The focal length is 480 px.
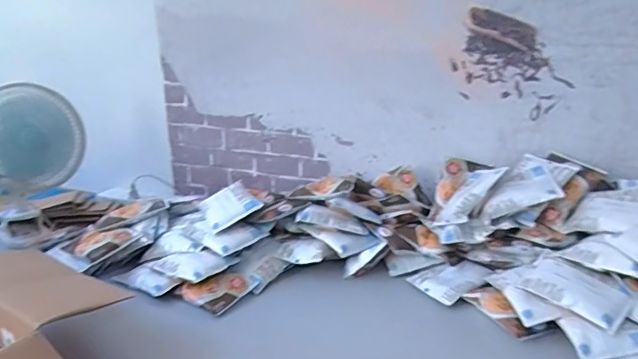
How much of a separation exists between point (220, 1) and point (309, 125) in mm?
298

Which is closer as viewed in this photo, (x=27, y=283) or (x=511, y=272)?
(x=27, y=283)

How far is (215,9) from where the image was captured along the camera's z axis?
3.059 feet

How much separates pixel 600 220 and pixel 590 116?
0.631 feet

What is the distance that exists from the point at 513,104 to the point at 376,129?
0.256 meters

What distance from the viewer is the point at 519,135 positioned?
852mm

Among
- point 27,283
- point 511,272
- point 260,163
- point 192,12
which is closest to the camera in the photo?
point 27,283

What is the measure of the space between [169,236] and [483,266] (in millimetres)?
550

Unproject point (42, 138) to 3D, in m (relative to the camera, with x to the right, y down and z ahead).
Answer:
(-0.559, -0.082, 0.969)

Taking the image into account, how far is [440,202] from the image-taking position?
0.865 metres

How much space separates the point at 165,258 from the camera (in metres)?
0.830

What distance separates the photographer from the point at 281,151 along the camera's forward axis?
1.041m

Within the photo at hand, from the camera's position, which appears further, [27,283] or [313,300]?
[313,300]

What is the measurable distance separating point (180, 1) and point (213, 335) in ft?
2.036

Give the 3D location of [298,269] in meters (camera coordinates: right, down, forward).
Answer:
(-0.035, 0.158, 0.837)

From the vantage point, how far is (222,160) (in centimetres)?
110.5

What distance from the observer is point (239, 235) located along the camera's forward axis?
0.816 m

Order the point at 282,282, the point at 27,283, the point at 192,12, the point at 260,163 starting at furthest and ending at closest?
1. the point at 260,163
2. the point at 192,12
3. the point at 282,282
4. the point at 27,283

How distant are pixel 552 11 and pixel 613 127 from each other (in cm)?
21.9

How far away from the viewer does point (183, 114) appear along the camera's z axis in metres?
1.094

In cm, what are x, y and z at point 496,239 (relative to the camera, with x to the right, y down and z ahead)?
(28.4, 9.6, 76.4)

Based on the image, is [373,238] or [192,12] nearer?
[373,238]

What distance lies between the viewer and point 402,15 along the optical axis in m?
0.864
